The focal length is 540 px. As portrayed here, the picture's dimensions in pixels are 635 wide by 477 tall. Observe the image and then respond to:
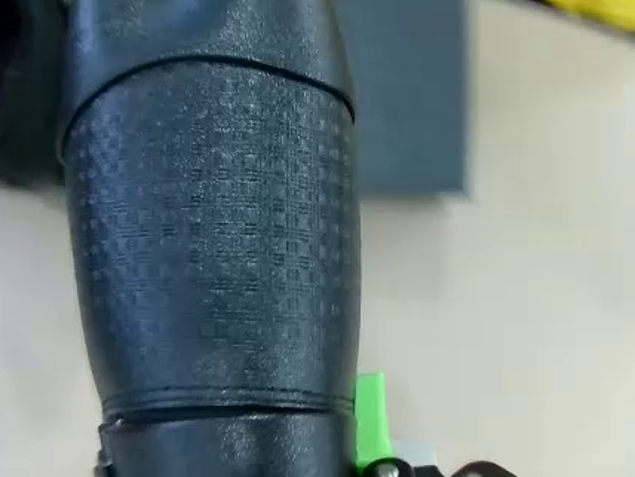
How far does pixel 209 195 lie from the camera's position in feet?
0.319

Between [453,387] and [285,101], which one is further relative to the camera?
[453,387]

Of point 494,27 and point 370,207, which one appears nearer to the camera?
point 370,207

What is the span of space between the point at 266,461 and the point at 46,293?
355 millimetres

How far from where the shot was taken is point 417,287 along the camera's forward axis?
1.339ft

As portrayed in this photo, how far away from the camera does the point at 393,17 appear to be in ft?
1.150

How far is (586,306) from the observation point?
416mm

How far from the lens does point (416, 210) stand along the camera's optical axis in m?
0.420

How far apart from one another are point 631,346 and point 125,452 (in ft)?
1.472

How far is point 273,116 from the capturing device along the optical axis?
4.02 inches

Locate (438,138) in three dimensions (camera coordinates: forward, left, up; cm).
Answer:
(36.0, -8.2, 6.9)

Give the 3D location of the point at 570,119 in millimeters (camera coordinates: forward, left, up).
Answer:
(449, -230, 111)

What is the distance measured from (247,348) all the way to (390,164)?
27.7 centimetres

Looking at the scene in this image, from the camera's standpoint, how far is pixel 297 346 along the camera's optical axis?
101 millimetres

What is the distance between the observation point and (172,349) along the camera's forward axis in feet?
0.309

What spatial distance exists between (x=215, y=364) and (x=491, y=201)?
1.226 feet

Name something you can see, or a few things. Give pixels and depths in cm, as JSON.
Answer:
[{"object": "stand", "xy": [398, 45], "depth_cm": 35.3}, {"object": "textured shoe", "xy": [214, 266], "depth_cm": 9.6}]

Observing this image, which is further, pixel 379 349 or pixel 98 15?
pixel 379 349
